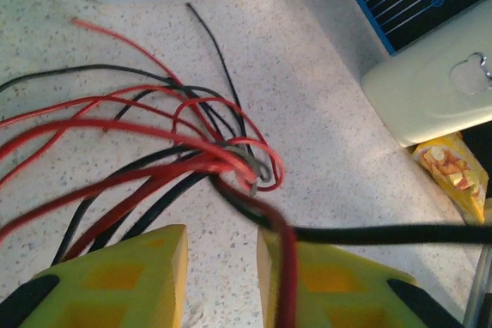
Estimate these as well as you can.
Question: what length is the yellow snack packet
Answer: 110 millimeters

